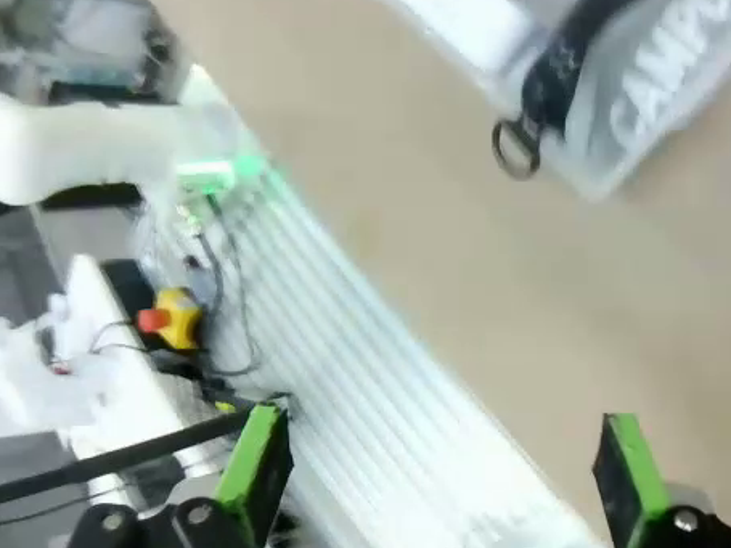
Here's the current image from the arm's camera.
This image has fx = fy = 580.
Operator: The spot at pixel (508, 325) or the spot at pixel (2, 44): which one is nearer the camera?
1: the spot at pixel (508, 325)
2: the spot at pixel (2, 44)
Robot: 1
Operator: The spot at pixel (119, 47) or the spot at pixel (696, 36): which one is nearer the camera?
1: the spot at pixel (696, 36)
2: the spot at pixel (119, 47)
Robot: 1
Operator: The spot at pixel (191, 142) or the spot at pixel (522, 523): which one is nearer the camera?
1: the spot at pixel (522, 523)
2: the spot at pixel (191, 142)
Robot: 1
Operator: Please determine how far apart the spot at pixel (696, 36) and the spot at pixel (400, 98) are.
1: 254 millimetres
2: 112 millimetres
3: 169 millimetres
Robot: 1
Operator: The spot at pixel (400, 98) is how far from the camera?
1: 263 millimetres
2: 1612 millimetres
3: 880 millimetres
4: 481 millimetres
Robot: 4
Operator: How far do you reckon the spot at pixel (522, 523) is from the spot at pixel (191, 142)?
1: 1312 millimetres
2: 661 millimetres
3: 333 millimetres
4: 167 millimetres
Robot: 2
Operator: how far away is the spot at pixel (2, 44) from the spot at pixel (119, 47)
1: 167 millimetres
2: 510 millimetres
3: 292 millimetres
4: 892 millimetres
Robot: 2
